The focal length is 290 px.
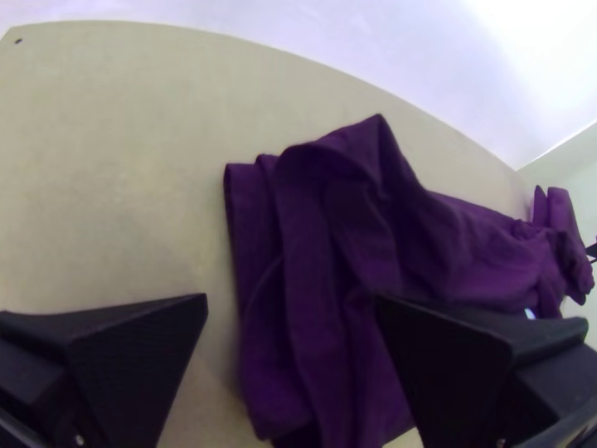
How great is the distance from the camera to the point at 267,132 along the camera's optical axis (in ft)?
0.59

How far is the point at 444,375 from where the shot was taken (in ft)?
0.20

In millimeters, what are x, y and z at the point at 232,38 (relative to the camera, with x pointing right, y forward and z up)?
(-55, 202, 159)

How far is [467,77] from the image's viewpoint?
1.483 ft

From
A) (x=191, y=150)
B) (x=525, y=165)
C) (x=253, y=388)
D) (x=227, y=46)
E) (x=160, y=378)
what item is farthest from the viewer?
(x=525, y=165)

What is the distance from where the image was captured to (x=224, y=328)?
0.387ft

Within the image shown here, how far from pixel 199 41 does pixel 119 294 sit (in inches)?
7.54

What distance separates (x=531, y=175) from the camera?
99.5cm

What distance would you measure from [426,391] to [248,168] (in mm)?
122

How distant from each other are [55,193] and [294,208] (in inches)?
4.49

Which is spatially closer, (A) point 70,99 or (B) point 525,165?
(A) point 70,99

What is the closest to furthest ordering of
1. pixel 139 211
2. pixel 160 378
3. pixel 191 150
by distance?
pixel 160 378, pixel 139 211, pixel 191 150

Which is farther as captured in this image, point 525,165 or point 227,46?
point 525,165

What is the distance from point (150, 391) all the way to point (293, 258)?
0.243 ft

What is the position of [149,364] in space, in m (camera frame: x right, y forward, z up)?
(-0.040, 0.063, -0.038)

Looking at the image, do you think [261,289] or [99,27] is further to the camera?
[99,27]

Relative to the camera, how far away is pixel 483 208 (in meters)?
0.32

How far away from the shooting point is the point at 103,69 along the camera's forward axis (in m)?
0.13

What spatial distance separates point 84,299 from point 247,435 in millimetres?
94

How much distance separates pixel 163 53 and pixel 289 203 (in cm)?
14.8

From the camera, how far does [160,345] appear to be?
6.9 cm

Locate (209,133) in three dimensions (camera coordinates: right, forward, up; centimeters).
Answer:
(-5.2, 15.5, 5.3)

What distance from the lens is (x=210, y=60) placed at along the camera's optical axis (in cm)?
17.8
